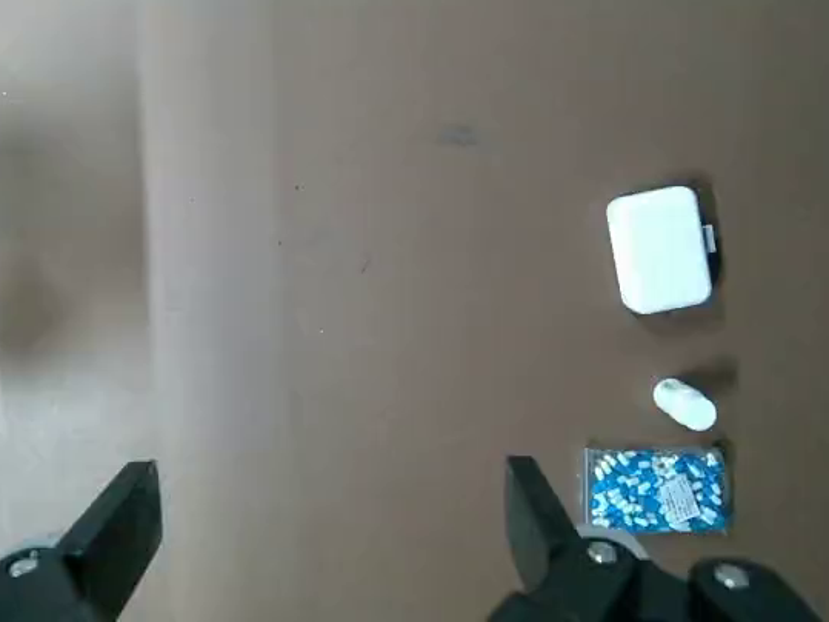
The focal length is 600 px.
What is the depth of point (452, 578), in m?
0.588
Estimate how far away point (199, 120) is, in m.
0.570
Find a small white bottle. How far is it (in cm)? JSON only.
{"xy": [686, 405], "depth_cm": 52.3}
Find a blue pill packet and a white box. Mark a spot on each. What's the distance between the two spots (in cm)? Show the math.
Blue pill packet: pixel (655, 488), depth ≈ 56.7 cm
White box: pixel (660, 248), depth ≈ 53.1 cm
Gap across the image ≈ 23.0 cm
Depth gap = 56.7 - 53.1 = 3.6 cm
Straight-line distance = √(gap across the image² + depth gap²) = √(23.0² + 3.6²) = 23.3 cm
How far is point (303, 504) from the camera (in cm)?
59.0
